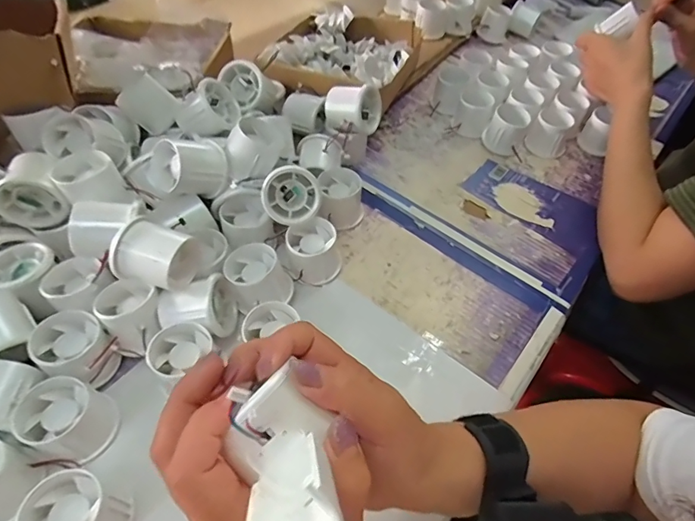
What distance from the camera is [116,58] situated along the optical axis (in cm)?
62.1

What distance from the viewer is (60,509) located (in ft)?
1.03

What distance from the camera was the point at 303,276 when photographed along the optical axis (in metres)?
0.47

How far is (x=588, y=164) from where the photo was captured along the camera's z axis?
61.3cm

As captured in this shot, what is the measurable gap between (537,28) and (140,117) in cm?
77.2

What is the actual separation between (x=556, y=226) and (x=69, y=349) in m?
0.53

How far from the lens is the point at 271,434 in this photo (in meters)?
0.20

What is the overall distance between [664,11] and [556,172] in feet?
0.84

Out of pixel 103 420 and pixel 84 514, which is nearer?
pixel 84 514

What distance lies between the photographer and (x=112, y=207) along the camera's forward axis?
0.41 meters

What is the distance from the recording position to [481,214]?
539mm

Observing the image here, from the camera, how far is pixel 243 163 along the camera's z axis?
1.491 ft

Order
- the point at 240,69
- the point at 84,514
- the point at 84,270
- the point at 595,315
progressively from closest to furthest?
the point at 84,514
the point at 84,270
the point at 240,69
the point at 595,315

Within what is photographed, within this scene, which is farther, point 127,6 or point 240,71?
point 127,6

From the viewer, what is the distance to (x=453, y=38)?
78.5 centimetres

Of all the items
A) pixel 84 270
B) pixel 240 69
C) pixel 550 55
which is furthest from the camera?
pixel 550 55

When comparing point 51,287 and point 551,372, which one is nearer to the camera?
point 51,287

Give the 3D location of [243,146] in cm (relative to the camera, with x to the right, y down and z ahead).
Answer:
(-10.2, -11.3, 44.3)

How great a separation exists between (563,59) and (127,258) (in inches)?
28.21

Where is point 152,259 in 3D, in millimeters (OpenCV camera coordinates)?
(-159, -1, 373)

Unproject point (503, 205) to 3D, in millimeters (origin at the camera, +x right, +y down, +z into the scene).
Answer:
(202, -71, 554)

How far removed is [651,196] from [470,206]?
205 mm

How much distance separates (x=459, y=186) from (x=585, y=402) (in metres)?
0.32
